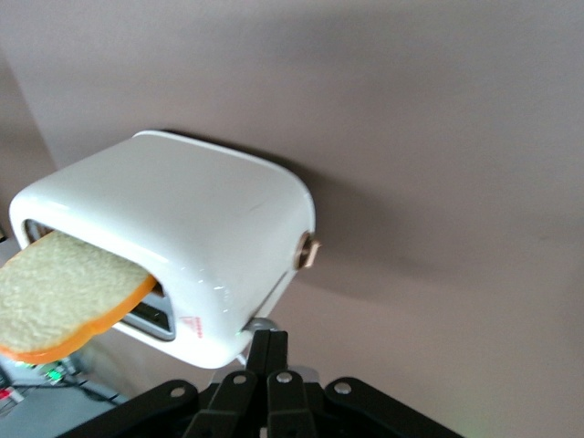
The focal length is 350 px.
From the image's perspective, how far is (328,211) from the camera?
353 mm

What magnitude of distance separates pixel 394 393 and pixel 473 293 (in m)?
0.20

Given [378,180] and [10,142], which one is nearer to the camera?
[378,180]

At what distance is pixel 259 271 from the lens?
26.2 cm

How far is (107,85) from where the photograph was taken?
1.272ft

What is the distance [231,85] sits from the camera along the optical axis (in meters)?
0.33

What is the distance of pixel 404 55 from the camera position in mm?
258

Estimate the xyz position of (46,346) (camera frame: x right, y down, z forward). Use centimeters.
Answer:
(-15.9, 8.0, 22.1)

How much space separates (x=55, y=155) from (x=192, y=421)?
1.758 ft

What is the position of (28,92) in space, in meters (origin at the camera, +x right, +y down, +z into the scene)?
(-0.343, -0.163, 0.446)

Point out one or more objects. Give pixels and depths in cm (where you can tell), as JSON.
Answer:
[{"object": "button", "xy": [260, 323]}, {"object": "toaster", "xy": [183, 237], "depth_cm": 23.7}, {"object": "small round knob", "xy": [308, 250], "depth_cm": 33.1}]

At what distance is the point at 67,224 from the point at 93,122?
0.744 ft

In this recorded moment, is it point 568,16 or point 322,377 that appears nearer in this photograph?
point 568,16

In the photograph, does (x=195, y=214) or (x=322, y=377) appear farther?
(x=322, y=377)

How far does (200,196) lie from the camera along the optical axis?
0.28 m

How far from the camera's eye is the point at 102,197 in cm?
26.5

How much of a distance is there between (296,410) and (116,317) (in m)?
0.20

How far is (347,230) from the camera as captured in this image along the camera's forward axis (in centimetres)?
35.6
